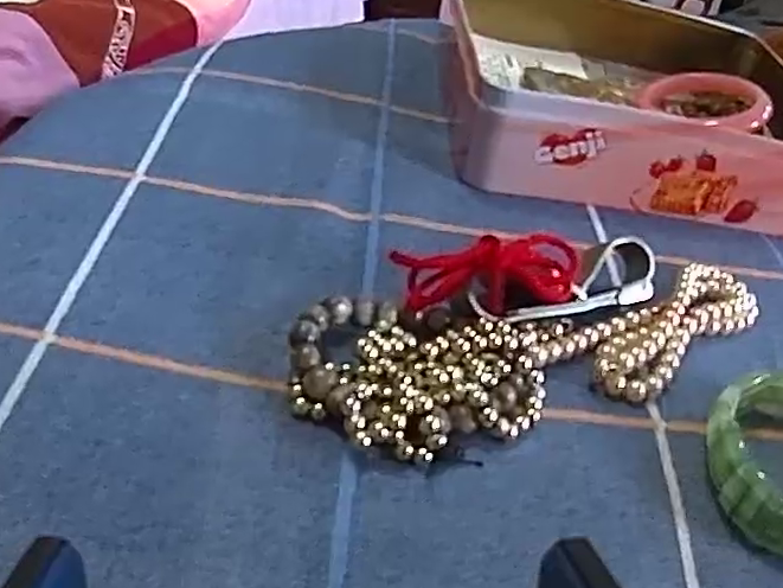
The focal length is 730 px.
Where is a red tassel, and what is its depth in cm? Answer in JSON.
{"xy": [540, 263], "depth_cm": 20.2}
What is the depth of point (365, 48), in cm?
35.9
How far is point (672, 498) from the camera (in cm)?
17.8
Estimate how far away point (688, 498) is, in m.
0.178
